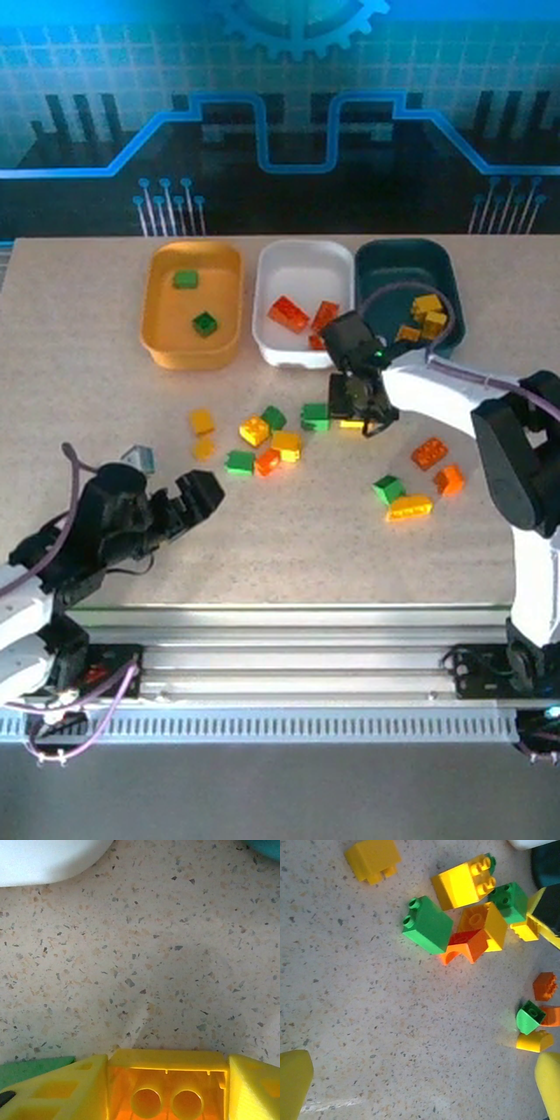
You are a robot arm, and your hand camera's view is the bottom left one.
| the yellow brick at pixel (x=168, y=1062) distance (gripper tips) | 5 millimetres. |
